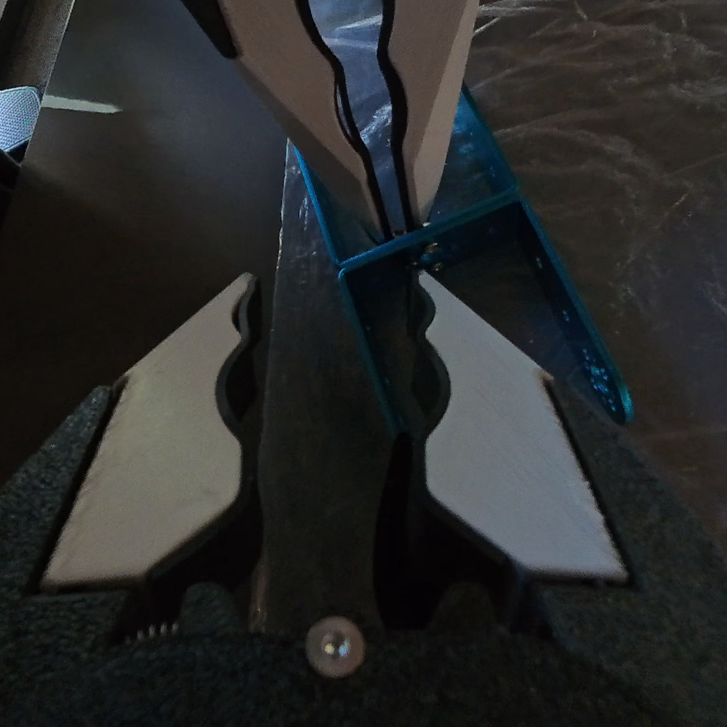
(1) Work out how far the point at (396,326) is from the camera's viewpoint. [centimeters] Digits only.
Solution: 16.2
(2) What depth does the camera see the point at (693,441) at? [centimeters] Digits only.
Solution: 13.6
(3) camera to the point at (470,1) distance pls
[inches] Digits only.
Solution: 4.5
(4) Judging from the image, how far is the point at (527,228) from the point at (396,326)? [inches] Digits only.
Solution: 1.9
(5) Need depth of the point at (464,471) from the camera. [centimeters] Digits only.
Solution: 7.7
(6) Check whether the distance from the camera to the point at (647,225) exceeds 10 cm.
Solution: yep
